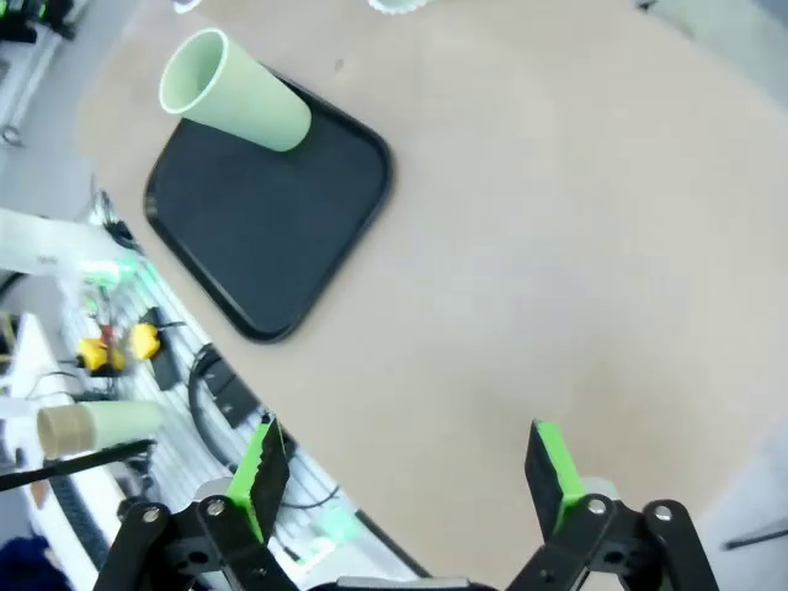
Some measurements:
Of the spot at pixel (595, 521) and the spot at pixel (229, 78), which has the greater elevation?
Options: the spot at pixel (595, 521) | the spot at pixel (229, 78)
the spot at pixel (595, 521)
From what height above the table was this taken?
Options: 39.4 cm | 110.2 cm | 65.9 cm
39.4 cm
